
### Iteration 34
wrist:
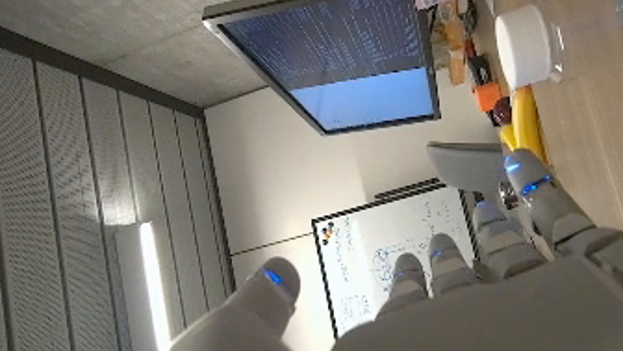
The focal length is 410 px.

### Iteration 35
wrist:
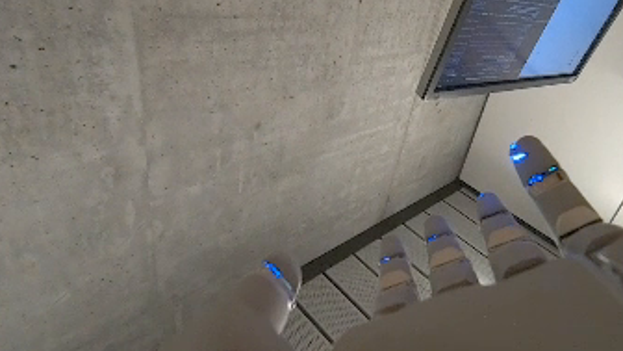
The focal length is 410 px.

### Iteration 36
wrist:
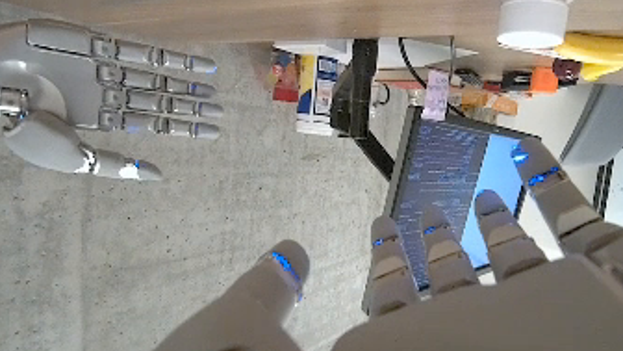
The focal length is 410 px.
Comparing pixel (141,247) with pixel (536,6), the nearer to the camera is pixel (536,6).
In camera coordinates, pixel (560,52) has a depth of 0.63m.
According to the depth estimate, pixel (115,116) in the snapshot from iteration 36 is 0.43m from the camera.
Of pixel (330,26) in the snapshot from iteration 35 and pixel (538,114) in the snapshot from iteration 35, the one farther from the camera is pixel (538,114) in the snapshot from iteration 35.
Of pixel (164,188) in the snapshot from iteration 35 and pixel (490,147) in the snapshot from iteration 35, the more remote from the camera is pixel (490,147) in the snapshot from iteration 35.
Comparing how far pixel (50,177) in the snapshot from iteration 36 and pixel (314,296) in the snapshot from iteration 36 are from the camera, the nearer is pixel (50,177) in the snapshot from iteration 36.
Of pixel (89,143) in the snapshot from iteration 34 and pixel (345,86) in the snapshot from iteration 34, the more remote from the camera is pixel (89,143) in the snapshot from iteration 34.
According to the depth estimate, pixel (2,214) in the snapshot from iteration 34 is 1.45m from the camera.
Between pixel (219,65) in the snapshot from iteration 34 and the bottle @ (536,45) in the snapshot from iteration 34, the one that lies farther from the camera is pixel (219,65) in the snapshot from iteration 34.
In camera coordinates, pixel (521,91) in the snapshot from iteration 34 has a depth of 0.63m.
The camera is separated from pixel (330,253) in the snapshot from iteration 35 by 1.92m.
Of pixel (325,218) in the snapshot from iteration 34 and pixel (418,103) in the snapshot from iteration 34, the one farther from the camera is pixel (325,218) in the snapshot from iteration 34.
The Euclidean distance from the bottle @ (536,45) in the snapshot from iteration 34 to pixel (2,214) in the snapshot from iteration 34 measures 1.67m.
